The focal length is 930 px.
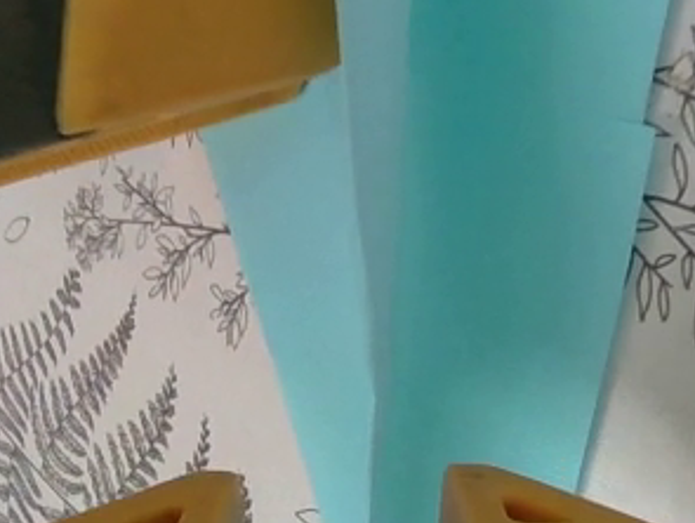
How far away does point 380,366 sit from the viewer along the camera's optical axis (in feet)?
0.424

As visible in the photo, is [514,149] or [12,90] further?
[514,149]

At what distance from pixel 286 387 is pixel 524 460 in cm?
4.6

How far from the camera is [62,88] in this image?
7.9 centimetres

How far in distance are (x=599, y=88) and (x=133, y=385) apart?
114 millimetres

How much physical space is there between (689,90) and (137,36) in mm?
62

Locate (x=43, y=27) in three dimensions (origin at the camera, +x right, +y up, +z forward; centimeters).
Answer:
(-2.6, 2.0, 7.8)

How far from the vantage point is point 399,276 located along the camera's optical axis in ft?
0.418

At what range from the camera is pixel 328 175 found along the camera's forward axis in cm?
14.5

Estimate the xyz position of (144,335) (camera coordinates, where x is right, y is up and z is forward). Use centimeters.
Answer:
(-3.9, -1.4, 18.2)

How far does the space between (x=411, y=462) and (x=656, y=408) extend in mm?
36

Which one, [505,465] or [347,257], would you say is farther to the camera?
[347,257]

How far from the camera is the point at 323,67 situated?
10.4 centimetres

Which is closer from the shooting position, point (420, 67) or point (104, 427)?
point (420, 67)

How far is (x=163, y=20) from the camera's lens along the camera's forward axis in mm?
84

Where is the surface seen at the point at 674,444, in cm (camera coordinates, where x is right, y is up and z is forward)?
(3.7, -2.1, 10.8)

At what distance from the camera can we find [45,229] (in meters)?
0.207

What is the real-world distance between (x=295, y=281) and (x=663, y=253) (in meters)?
0.062

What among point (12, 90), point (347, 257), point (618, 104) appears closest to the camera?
point (12, 90)

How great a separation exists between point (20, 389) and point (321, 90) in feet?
0.387

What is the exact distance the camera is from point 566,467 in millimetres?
118

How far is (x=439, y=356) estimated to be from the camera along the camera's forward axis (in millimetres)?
126

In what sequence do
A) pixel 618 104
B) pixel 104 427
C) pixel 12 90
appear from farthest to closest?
pixel 104 427
pixel 618 104
pixel 12 90
